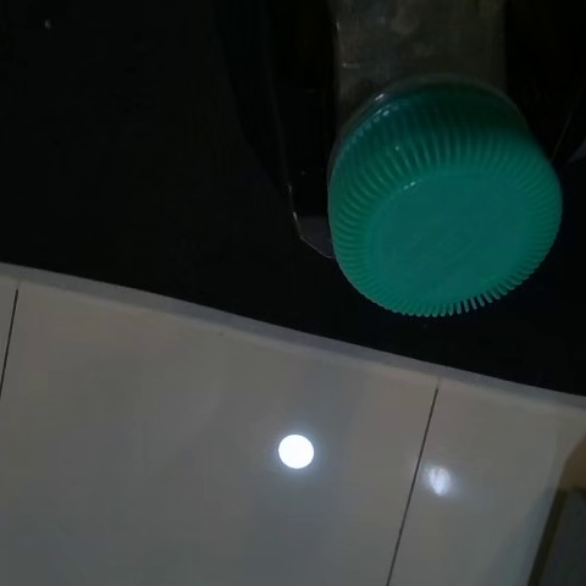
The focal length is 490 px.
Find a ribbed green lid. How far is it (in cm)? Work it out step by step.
Location: (446, 194)
Edge pixels: (335, 251), (540, 149)
Size in pixels = √((540 - 335)² + (251 - 149)²) = 229 px
Actual size ≈ 3.1 cm
Depth = focal length × actual size / size in pixels = 490 × 3.1 / 229 = 6.6 cm
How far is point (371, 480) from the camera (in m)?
0.655
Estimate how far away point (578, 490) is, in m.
0.620
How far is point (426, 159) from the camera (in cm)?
6.1
